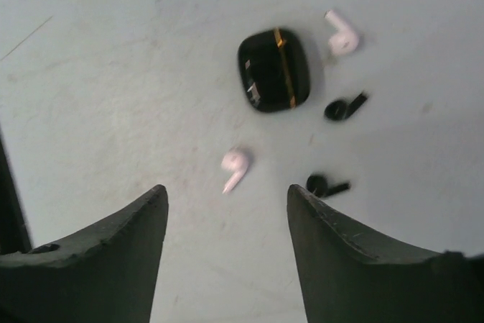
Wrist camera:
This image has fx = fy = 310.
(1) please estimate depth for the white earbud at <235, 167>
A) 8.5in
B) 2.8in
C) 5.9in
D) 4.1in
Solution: A) 8.5in
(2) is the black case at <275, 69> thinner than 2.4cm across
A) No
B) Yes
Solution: A) No
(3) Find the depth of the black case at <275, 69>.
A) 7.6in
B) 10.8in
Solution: A) 7.6in
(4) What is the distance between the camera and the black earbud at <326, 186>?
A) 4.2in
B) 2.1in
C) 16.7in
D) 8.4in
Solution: D) 8.4in
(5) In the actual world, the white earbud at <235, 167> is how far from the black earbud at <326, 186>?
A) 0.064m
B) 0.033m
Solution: A) 0.064m
